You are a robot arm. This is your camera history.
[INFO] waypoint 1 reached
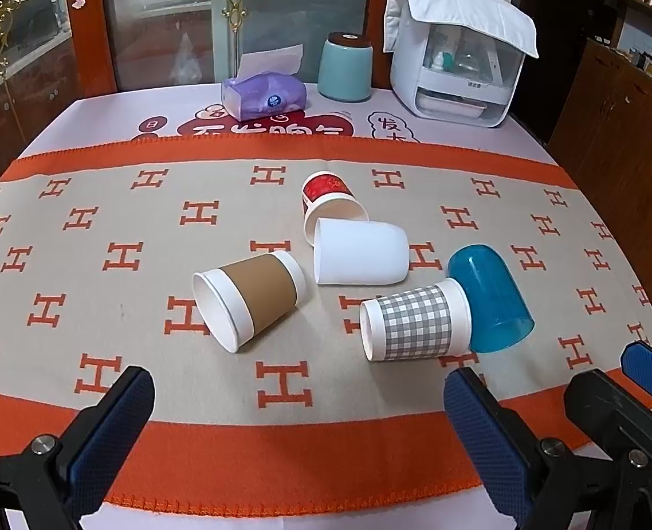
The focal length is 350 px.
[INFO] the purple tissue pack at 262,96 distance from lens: 22.1in
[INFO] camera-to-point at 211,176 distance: 18.1in
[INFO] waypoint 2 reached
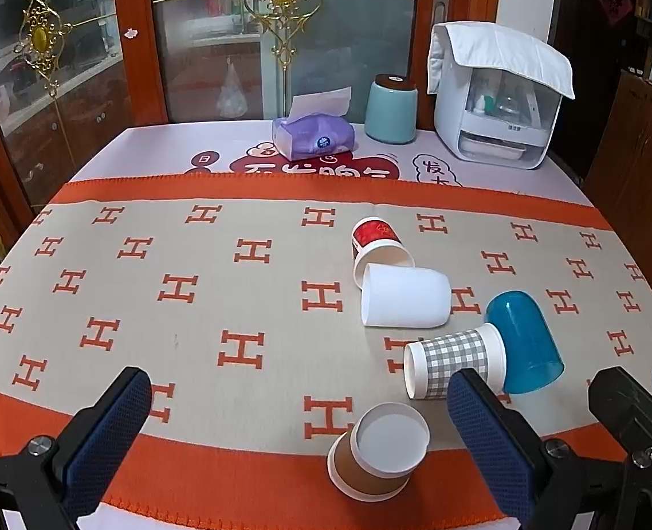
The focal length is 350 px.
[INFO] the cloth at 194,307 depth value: 14.9in
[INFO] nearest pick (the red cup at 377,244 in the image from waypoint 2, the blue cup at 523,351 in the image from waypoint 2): The blue cup
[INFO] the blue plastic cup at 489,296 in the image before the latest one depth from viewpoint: 12.0in
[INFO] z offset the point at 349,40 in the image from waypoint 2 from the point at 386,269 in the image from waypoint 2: 12.8in
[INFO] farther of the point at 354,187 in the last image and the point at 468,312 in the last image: The point at 354,187 in the last image
